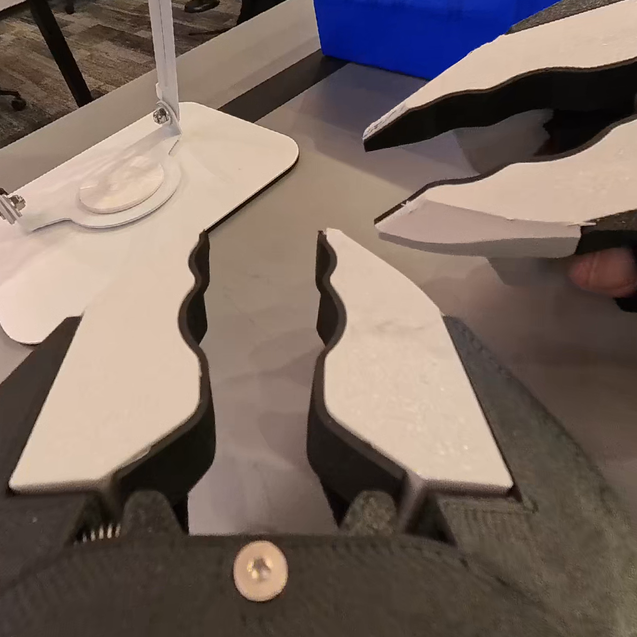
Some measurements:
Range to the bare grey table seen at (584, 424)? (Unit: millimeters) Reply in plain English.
184mm from the camera.
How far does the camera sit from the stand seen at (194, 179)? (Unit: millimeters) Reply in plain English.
289mm from the camera.
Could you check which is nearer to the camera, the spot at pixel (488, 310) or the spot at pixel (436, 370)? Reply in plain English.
the spot at pixel (436, 370)
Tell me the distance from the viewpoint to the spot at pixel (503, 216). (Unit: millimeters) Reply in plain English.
Close to 125mm.
